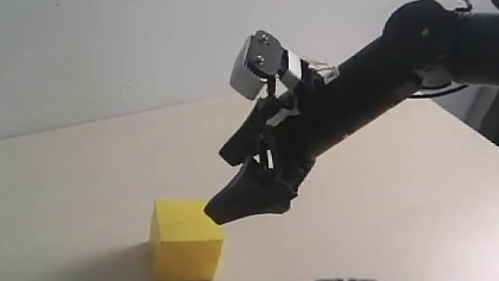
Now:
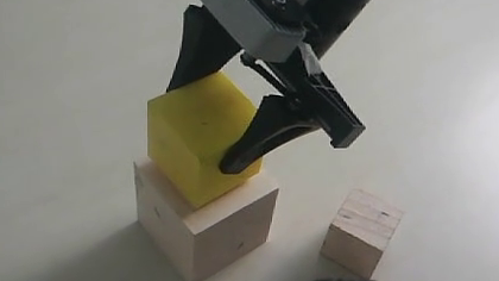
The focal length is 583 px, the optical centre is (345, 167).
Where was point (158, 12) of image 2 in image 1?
[145, 167]
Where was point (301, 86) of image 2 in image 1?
moved
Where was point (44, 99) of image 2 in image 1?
[20, 247]
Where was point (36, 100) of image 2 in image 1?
[12, 248]
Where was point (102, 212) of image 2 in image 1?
out of view
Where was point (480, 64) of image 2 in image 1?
[446, 232]
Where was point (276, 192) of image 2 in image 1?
out of view
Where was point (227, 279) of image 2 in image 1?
out of view
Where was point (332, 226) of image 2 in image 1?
out of view
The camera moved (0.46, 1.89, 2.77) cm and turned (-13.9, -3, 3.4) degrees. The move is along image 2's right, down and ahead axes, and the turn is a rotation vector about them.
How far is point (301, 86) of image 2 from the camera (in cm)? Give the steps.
Match in image 1: it moved, so can't triangulate
Depth by eye ≈ 35.4 cm
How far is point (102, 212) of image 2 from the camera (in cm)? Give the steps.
Match in image 1: out of view, so can't triangulate
Depth by eye ≈ 49.5 cm
